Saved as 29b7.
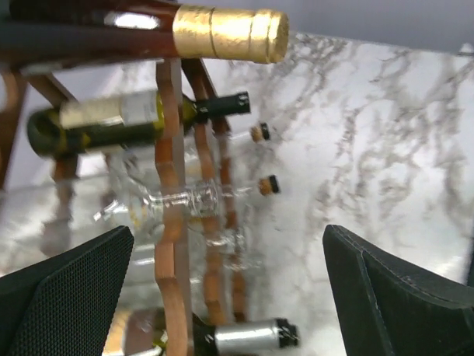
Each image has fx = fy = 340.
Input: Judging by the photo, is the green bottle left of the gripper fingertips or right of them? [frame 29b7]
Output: left
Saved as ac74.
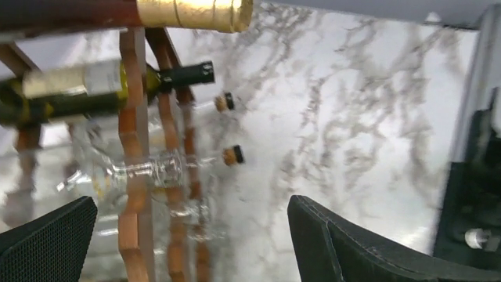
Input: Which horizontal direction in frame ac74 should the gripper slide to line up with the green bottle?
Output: left
